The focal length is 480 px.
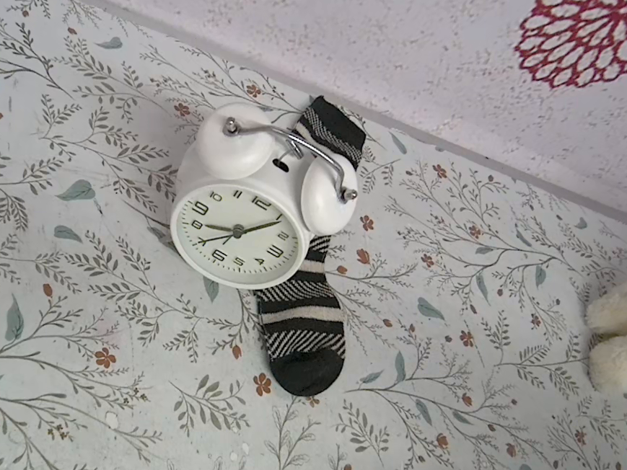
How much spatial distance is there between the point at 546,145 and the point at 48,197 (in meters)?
0.612

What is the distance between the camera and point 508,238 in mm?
628

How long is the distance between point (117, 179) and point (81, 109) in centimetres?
7.0

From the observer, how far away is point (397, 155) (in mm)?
594

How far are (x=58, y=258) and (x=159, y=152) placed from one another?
0.449 feet

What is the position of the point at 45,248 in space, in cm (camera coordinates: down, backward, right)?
(0.7, -32.4, -19.8)

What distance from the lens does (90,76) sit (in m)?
0.422

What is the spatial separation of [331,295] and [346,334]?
35mm

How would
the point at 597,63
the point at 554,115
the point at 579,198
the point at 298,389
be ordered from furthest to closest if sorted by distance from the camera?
1. the point at 579,198
2. the point at 554,115
3. the point at 597,63
4. the point at 298,389

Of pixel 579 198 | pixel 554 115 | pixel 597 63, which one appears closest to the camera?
pixel 597 63

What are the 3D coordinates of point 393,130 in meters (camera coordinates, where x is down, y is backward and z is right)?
(-0.106, -0.612, 0.078)

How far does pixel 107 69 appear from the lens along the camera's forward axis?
1.432 ft

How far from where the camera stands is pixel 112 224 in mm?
365

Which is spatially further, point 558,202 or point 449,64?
point 558,202

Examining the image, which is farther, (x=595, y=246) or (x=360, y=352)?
(x=595, y=246)

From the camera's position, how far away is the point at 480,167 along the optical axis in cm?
66.5

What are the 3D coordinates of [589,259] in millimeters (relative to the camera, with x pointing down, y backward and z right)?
(36, -690, 309)

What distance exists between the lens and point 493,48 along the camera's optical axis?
1.997 ft

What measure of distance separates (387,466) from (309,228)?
0.199 metres

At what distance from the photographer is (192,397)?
1.103 feet

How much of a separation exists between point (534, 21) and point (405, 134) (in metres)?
0.144

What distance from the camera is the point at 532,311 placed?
59.1 centimetres

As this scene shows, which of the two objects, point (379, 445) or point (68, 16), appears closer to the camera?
point (379, 445)
